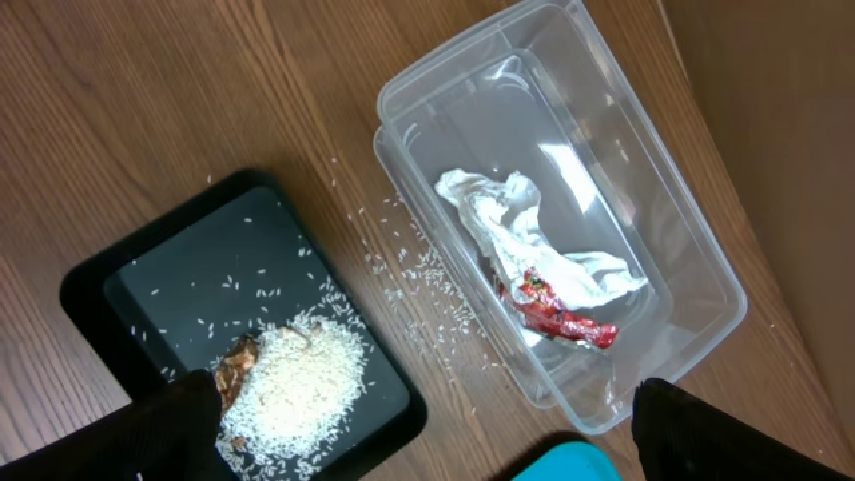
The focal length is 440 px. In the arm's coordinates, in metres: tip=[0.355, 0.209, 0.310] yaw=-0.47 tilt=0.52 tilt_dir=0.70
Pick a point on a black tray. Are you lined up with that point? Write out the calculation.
Black tray: pixel (147, 287)
Going straight down, the gripper lands at: (354, 283)
Offset right in the image ≈ -0.176 m
Offset up in the image ≈ -0.002 m
Image right, in the arm's axes = (cos(yaw), sin(yaw)) = (cos(-0.47), sin(-0.47)) = (0.892, -0.453)
Image up, in the arm's axes = (-sin(yaw), cos(yaw)) = (0.453, 0.892)
Move = offset right * image right + offset up * image up = -0.176 * (0.892, -0.453) + (-0.002) * (0.453, 0.892) = (-0.158, 0.078) m
Target = tip + move = (0.355, 0.209) + (-0.158, 0.078) = (0.197, 0.287) m
Distance to move = sqrt((-0.158)^2 + 0.078^2) = 0.176 m
Lined up (within 0.02 m)? 0.176 >= 0.02, so no
